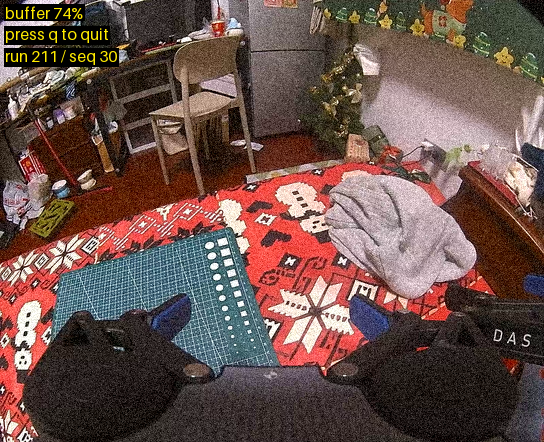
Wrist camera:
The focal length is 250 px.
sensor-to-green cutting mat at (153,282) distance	30 cm
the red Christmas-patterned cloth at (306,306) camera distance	27 cm
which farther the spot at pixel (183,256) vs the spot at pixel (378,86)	the spot at pixel (378,86)
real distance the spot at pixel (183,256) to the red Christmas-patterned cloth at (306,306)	18 cm
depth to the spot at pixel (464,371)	5 cm
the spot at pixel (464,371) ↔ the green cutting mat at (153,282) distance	33 cm
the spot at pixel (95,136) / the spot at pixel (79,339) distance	176 cm
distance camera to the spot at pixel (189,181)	134 cm
